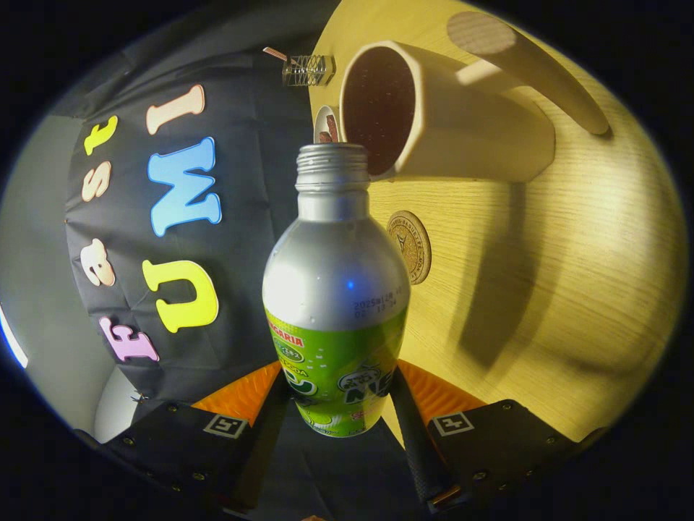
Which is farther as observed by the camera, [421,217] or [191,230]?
[191,230]

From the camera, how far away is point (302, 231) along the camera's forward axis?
0.087 m

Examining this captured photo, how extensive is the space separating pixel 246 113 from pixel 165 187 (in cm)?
40.6

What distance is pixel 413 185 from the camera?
0.283m

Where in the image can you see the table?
[557, 289]

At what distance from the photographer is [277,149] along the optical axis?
0.674 m

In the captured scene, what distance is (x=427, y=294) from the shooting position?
1.026ft

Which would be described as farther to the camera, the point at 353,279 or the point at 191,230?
the point at 191,230

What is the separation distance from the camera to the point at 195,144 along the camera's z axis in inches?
23.49

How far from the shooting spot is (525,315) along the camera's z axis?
0.527 ft

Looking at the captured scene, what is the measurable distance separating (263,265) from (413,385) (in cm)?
73.0

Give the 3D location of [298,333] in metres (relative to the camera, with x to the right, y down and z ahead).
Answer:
(-0.018, 0.031, 0.084)

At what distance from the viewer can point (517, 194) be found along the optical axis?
148mm

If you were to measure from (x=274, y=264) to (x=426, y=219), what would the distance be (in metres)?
0.237

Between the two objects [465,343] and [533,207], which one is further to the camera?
[465,343]

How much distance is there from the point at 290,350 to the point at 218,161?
2.623ft

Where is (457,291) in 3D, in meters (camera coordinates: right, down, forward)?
(0.129, 0.041, 0.252)

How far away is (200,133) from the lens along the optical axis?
588 mm
